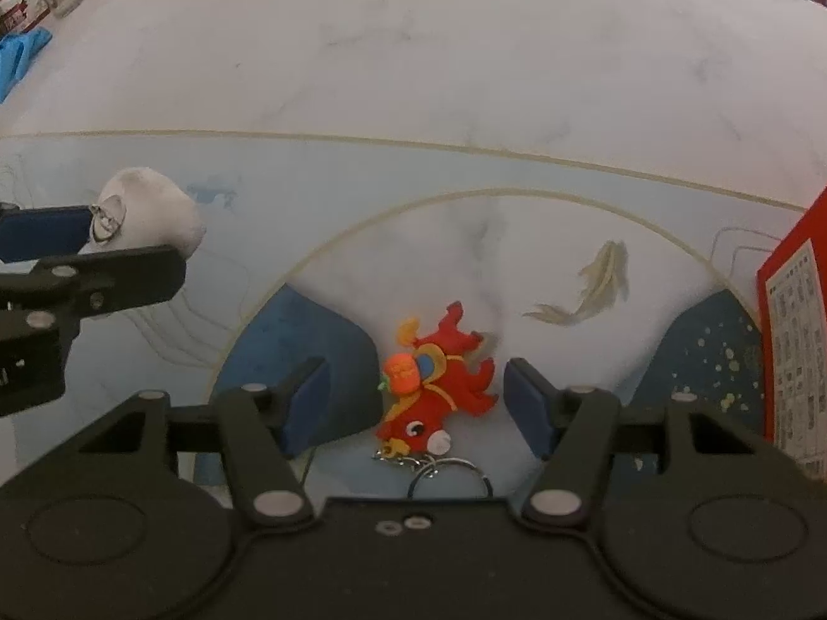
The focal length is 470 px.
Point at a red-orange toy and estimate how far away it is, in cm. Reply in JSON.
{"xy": [445, 387], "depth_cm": 16.7}
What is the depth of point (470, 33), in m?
0.270
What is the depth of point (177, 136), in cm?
25.6
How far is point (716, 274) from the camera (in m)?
0.177
